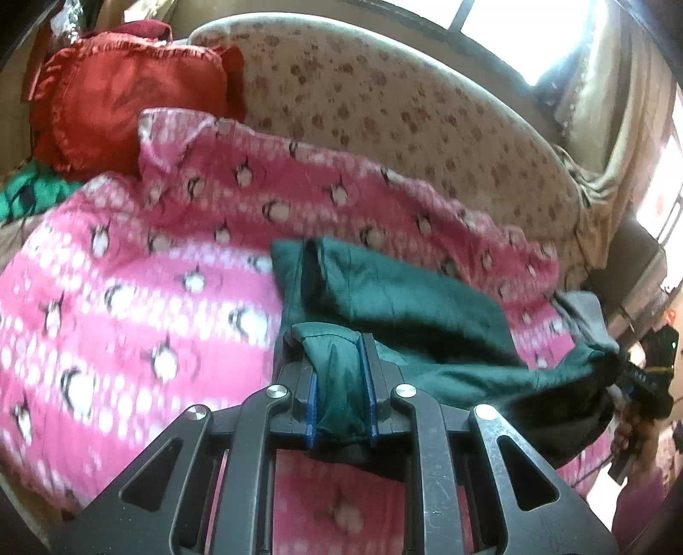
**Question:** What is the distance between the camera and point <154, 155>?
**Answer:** The depth is 30.4 centimeters.

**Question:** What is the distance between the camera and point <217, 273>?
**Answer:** The depth is 35.9 centimeters.

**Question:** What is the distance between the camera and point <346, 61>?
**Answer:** The depth is 41.6 centimeters.

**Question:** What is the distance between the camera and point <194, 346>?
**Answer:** The depth is 25.1 centimeters.

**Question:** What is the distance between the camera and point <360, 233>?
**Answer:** The depth is 50.3 centimeters.

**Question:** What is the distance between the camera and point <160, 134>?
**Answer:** The depth is 30.1 centimeters.

